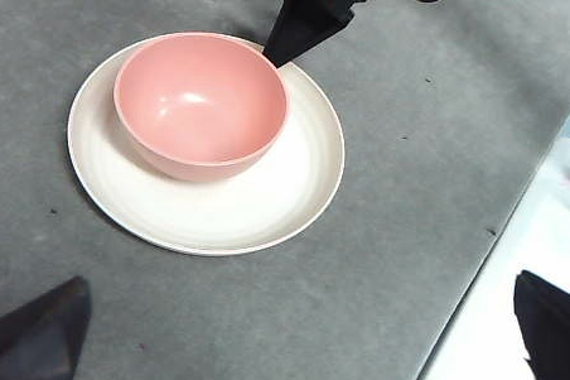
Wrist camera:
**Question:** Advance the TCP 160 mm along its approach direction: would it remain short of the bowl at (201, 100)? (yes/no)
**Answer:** Yes.

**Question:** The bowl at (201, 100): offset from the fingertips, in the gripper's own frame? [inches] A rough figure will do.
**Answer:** Left: 3 in; down: 2 in; forward: 13 in.

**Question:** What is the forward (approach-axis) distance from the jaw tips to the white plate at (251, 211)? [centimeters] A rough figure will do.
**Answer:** Roughly 27 cm.

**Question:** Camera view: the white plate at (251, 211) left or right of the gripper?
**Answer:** Left.

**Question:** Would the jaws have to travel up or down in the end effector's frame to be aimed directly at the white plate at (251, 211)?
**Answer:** Down.

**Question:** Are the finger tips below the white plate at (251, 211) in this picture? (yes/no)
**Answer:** Yes.

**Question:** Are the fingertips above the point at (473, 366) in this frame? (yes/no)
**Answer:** Yes.

